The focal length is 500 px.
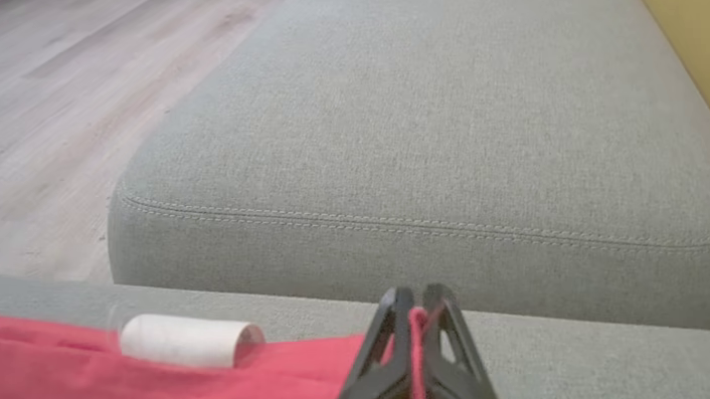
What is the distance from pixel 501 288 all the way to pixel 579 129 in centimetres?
15.5

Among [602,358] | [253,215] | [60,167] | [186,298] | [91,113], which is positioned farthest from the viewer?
[91,113]

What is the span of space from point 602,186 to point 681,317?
0.112 metres

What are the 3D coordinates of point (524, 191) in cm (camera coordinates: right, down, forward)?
(12.6, -0.6, 36.0)

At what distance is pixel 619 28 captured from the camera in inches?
22.83

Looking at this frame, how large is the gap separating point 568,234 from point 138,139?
1097mm

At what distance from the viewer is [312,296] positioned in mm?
382

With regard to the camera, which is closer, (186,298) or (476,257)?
(186,298)

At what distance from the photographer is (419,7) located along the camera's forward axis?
0.627 metres

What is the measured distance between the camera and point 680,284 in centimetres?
32.6

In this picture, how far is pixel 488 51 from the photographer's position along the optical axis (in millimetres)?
514

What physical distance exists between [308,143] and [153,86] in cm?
116.0

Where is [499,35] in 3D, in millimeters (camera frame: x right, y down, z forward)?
(157, -177, 548)

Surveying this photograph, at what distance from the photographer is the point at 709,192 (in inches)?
13.72

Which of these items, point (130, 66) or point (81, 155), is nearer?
point (81, 155)

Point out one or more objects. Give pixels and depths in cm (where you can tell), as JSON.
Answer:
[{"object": "grey cushions", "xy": [461, 80], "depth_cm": 46.8}, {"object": "small white rolled tag", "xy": [184, 339]}]

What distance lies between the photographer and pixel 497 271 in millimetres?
349

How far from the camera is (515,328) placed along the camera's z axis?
255 mm
